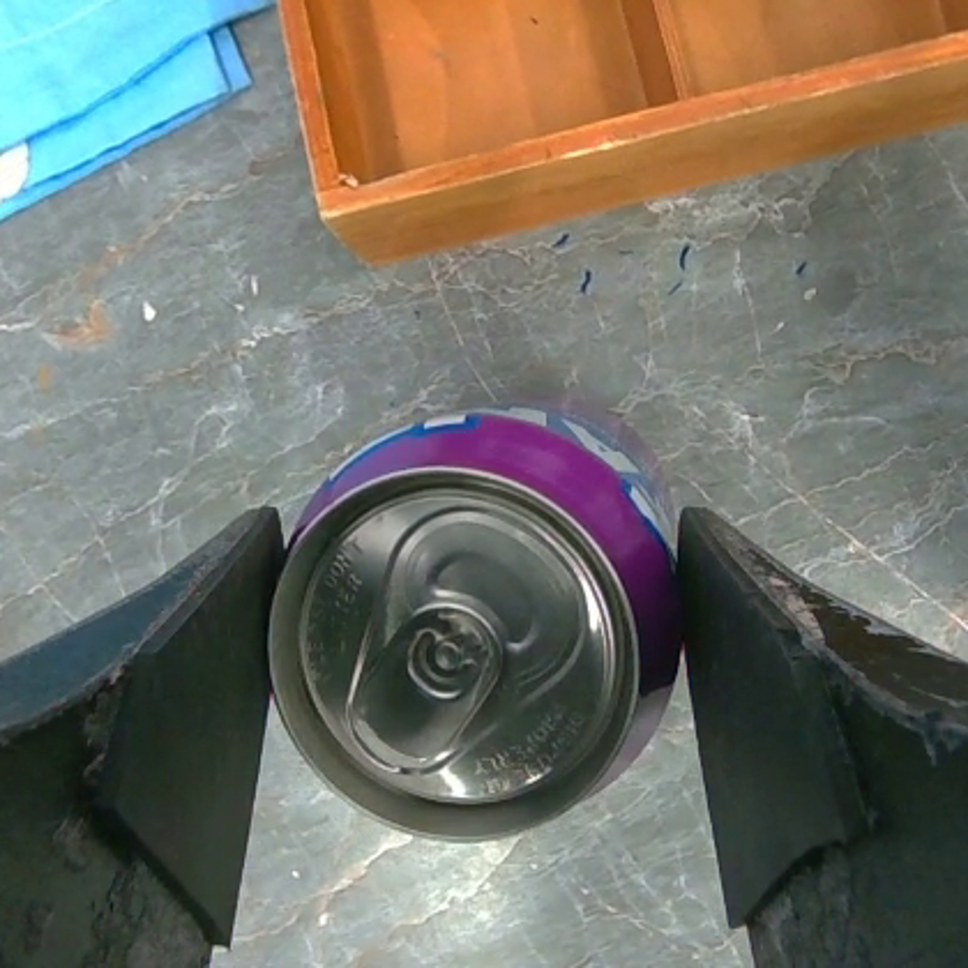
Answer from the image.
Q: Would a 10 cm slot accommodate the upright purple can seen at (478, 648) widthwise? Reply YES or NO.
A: YES
